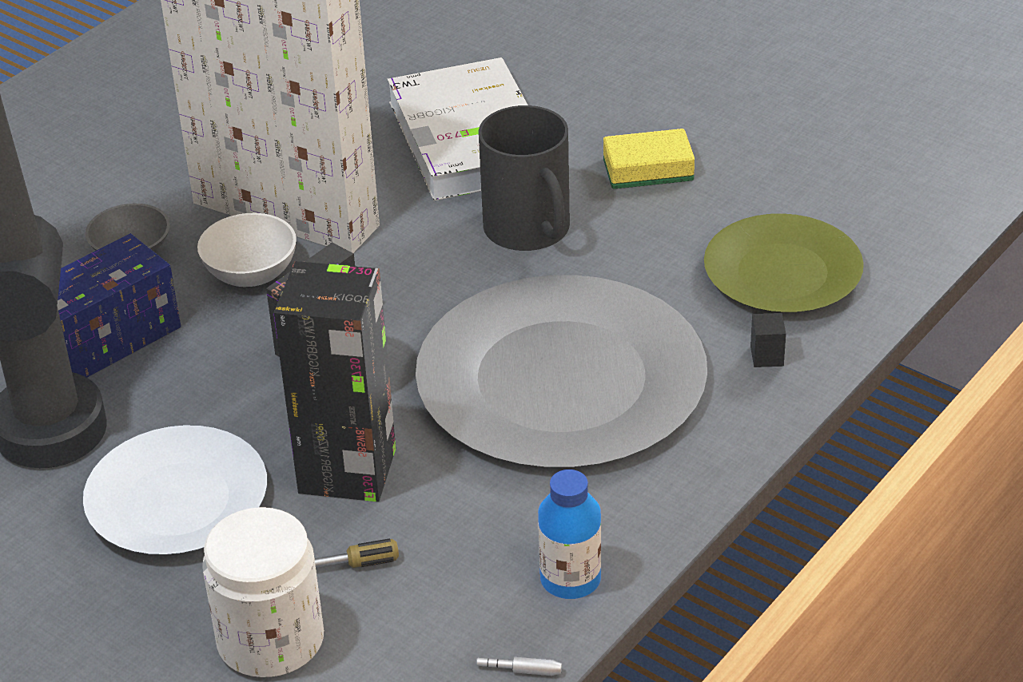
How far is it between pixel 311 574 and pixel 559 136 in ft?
2.006

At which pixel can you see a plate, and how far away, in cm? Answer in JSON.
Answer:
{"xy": [783, 262], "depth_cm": 204.5}

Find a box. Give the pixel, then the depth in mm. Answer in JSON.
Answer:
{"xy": [115, 303], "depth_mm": 1932}

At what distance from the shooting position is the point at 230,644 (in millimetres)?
1649

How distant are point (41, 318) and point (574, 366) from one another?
0.486 metres

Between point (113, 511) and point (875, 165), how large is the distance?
86.7 centimetres

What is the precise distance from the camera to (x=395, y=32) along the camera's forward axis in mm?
2392

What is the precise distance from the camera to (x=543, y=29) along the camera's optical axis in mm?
2387

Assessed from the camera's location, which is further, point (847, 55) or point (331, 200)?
point (847, 55)

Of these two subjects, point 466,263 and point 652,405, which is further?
point 466,263

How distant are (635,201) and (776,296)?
20.6 centimetres

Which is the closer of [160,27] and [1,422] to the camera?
[1,422]

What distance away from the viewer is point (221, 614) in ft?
5.352

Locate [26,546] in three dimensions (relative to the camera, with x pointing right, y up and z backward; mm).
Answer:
(-412, -175, -1789)

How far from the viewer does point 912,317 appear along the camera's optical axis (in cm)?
198.2

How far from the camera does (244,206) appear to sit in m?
2.118

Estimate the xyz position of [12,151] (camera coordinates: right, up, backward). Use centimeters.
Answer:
(-40.1, 15.2, -169.2)

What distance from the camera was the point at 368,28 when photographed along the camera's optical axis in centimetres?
240.0

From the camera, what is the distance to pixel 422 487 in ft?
6.000
